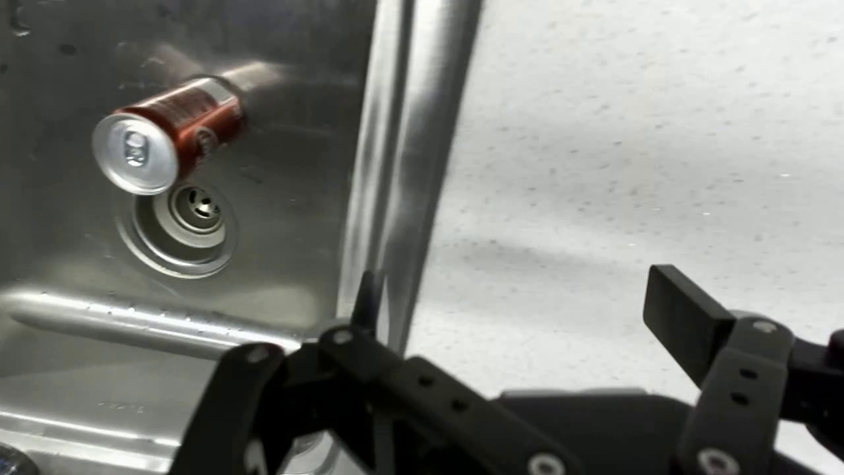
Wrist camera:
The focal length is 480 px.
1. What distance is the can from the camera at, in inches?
11.7 in.
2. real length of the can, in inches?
4.5 in.
